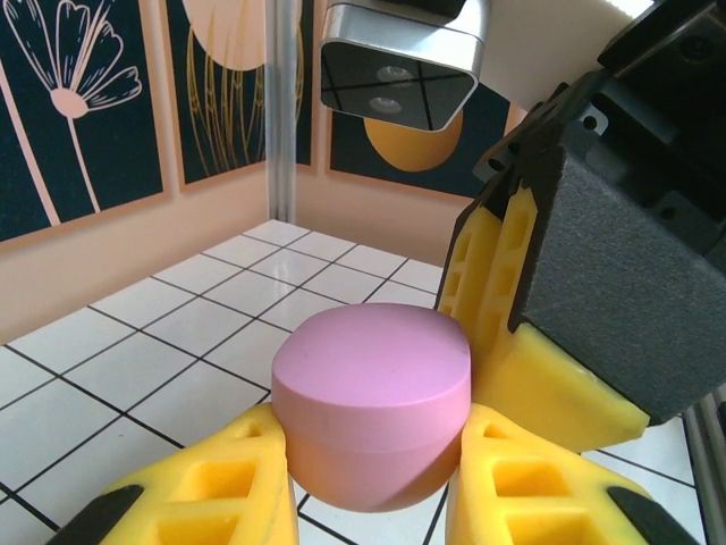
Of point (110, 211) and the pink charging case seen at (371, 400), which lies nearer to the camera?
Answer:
The pink charging case seen at (371, 400).
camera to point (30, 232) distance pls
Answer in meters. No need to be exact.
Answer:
About 0.51 m.
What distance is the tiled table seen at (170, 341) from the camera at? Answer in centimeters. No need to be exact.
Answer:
About 53 cm.
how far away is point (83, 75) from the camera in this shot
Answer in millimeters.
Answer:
About 516 mm.
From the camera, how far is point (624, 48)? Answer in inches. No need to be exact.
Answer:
About 4 in.
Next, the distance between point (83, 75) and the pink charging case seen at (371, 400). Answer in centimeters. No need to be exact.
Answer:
About 60 cm.
